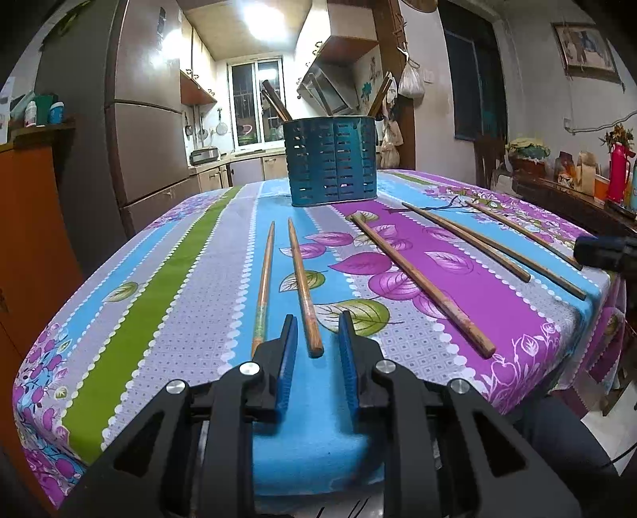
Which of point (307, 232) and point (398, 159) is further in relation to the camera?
point (398, 159)

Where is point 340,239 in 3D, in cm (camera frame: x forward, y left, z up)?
(24.5, -2.2, 2.5)

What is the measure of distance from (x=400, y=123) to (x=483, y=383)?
63.44 inches

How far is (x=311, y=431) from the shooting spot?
78 mm

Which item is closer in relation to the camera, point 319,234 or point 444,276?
point 444,276

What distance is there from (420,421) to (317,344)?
0.07 metres

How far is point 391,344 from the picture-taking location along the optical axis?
4.59 inches

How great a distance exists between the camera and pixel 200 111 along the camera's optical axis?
8.383 ft

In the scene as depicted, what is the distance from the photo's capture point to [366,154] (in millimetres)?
359

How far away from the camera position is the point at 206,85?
76.40 inches

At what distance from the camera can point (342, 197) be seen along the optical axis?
37.8cm

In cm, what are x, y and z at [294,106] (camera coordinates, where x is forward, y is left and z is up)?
(289.9, 34.6, 220.6)

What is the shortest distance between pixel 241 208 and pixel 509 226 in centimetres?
41.7

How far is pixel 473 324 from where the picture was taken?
11.2cm

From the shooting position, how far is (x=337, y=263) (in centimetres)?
19.9

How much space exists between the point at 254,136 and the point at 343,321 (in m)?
3.59

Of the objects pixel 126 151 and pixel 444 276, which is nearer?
pixel 444 276
